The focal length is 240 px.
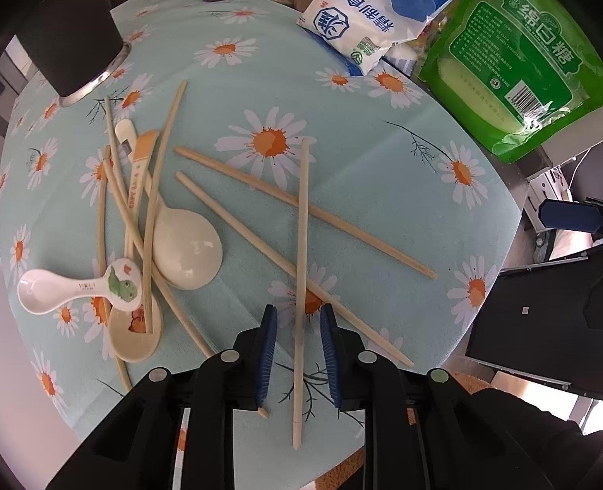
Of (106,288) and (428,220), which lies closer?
(106,288)

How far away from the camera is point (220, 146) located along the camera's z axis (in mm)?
143

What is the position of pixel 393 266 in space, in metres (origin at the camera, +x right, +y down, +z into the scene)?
(0.057, 0.013, 0.140)

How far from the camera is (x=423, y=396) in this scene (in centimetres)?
6.1

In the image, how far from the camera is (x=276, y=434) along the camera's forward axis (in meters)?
0.113

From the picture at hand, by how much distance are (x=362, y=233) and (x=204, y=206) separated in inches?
3.82

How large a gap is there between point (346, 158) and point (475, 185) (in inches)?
4.72

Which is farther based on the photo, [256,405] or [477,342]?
[477,342]

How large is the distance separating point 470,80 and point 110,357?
361 millimetres

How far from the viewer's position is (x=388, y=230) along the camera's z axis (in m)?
0.144

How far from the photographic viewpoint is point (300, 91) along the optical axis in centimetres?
15.9

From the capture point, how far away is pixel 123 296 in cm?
10.5

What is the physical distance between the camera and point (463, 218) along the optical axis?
6.06 inches

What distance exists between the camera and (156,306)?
112mm

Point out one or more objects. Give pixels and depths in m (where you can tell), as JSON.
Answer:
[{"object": "white salt bag", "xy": [360, 29]}, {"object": "black utensil holder", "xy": [67, 40]}, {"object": "cream spoon", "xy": [187, 252], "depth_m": 0.117}, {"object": "small white spoon", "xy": [67, 291]}, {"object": "tan spoon", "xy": [135, 333], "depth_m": 0.111}, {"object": "green sugar bag", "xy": [515, 67]}]

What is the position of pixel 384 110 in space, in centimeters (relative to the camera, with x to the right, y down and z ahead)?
(6.7, -11.0, 16.4)

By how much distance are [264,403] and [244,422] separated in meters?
0.019
